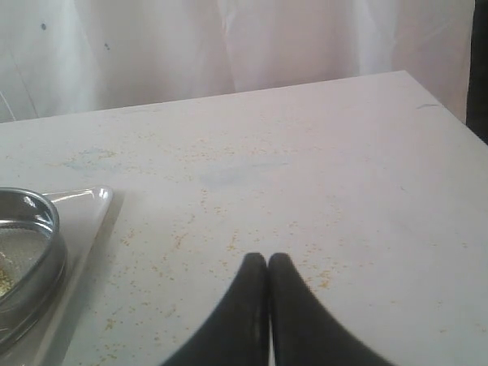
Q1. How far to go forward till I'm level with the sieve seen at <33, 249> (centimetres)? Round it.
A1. Approx. 25 centimetres

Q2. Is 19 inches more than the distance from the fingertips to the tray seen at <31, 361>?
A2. Yes

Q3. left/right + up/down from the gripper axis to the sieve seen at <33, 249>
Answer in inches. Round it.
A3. 9 inches to the left, 5 inches down

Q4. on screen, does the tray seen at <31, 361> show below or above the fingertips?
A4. Below

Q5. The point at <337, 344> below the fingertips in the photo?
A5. Yes

